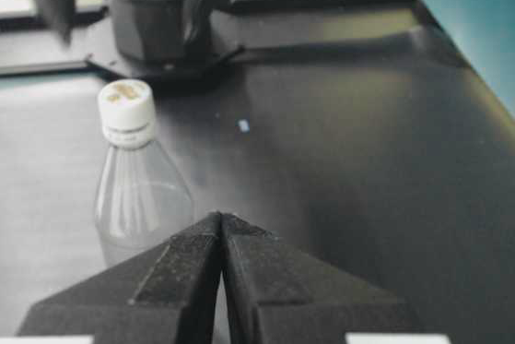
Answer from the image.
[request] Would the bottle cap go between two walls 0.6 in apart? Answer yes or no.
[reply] no
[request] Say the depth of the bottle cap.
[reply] approx. 14 in
